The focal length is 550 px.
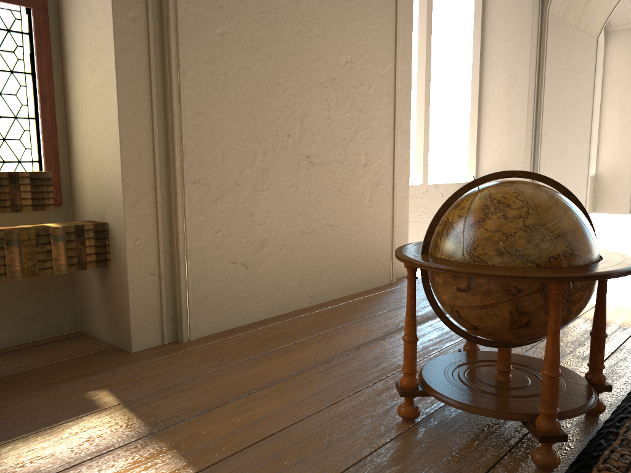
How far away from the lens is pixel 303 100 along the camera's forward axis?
5400mm

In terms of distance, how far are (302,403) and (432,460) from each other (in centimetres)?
95

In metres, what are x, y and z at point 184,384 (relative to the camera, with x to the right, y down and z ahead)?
(-0.89, 0.93, 3.73)

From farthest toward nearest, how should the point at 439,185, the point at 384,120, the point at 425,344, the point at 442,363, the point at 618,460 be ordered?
the point at 439,185, the point at 384,120, the point at 425,344, the point at 442,363, the point at 618,460

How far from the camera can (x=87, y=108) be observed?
4.39 metres

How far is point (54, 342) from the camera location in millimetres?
4614

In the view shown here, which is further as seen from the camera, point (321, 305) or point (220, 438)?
point (321, 305)

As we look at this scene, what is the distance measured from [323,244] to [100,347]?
2.43 m

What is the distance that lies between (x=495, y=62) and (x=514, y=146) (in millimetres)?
1586

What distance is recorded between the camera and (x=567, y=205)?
9.19ft

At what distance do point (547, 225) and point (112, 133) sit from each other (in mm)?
3168

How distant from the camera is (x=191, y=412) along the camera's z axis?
330 centimetres

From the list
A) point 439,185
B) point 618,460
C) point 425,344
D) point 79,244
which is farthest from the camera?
point 439,185

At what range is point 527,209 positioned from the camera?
8.93 feet

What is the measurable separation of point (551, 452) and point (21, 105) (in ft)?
14.7

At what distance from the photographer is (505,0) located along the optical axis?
981 cm

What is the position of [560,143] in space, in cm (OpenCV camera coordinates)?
(491, -208, 1094)

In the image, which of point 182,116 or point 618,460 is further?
point 182,116

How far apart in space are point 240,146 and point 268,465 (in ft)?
9.69

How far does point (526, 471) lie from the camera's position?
2651mm

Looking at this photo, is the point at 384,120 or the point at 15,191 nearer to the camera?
the point at 15,191

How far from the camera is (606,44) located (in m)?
15.8

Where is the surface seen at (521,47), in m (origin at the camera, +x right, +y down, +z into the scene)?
(3.67, -3.55, 9.72)
